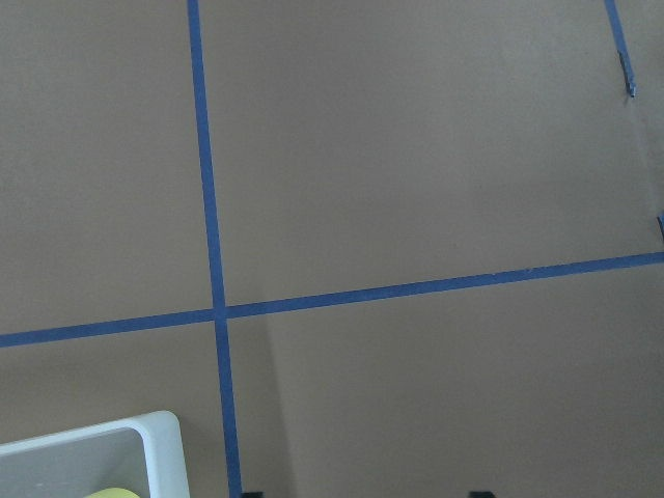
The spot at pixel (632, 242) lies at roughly 17.1 inches from the camera.
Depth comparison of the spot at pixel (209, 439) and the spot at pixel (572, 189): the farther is the spot at pixel (572, 189).
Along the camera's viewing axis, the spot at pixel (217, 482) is 14.8 inches out.
